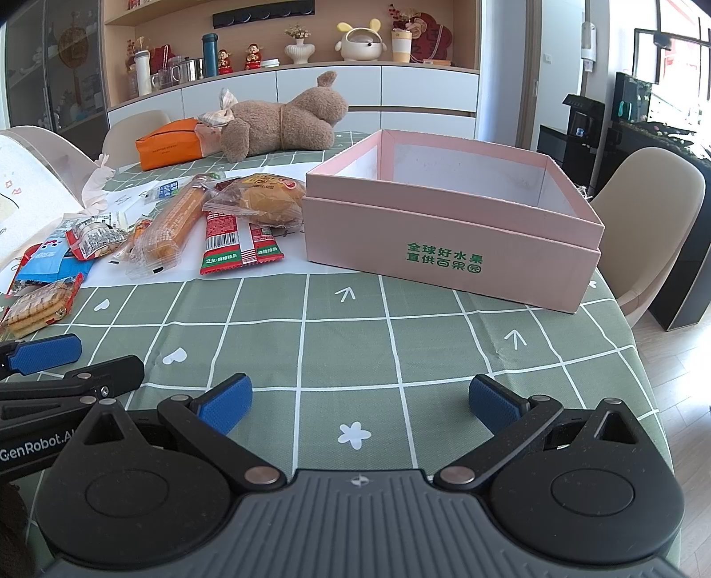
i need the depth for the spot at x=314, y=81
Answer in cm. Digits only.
110.9
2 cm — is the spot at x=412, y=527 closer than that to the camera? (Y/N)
N.
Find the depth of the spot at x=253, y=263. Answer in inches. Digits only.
9.1
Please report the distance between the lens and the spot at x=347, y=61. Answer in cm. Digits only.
109.6
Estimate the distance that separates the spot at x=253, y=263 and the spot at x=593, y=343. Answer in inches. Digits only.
9.4
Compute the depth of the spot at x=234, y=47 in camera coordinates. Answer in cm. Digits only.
115.2
